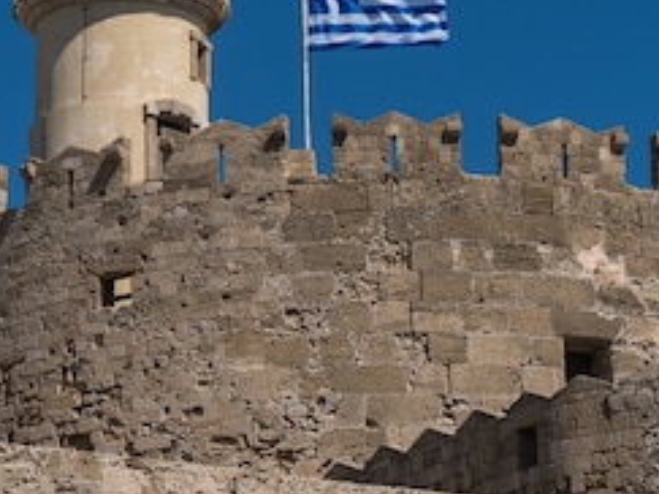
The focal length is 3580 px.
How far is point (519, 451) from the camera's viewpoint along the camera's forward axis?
1820 cm

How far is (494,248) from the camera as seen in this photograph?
20723 millimetres

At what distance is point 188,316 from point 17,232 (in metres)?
1.49

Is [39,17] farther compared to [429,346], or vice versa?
[39,17]

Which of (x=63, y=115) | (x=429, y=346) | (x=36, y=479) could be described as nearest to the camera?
(x=36, y=479)

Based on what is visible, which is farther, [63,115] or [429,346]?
[63,115]

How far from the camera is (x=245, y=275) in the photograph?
816 inches

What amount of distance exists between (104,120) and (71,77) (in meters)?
0.65

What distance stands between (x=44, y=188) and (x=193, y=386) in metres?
1.81

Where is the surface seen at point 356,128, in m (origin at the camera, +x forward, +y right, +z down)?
(21.05, 0.16, -0.69)

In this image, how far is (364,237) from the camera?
20.7m

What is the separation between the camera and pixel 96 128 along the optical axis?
24.9m

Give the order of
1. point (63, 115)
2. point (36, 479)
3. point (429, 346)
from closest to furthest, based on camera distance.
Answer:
point (36, 479) → point (429, 346) → point (63, 115)

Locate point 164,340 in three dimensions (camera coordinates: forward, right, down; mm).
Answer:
(20792, -961, 544)

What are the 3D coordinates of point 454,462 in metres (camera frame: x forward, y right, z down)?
(18.76, 0.65, 1.13)

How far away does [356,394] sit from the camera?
2038cm

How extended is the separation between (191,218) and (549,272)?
6.95 feet

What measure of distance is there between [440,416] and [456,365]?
339mm

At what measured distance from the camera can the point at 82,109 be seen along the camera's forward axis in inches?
987

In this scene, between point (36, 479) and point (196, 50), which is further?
point (196, 50)

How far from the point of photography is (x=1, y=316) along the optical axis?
21.6 metres

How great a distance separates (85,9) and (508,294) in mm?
6102

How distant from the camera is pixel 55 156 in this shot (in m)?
22.9
